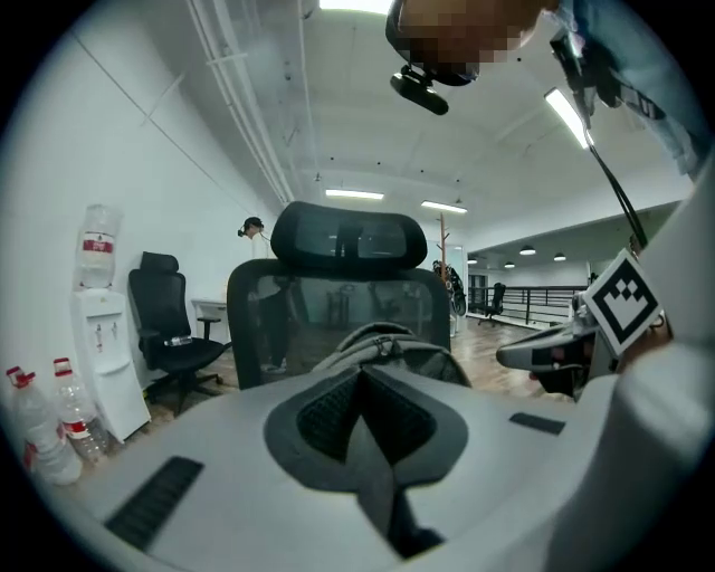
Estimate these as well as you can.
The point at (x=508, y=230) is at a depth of 123.8 in.
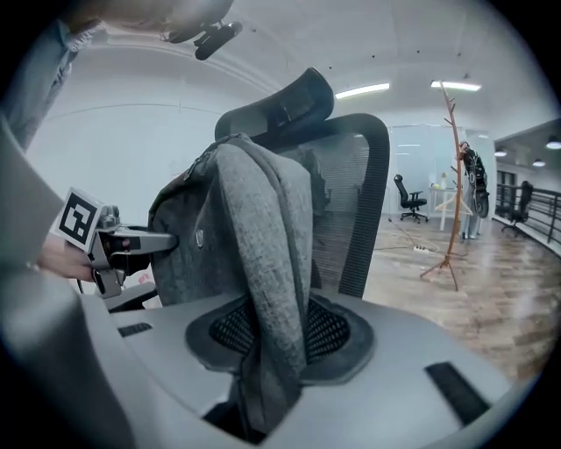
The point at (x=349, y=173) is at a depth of 9.3 in.
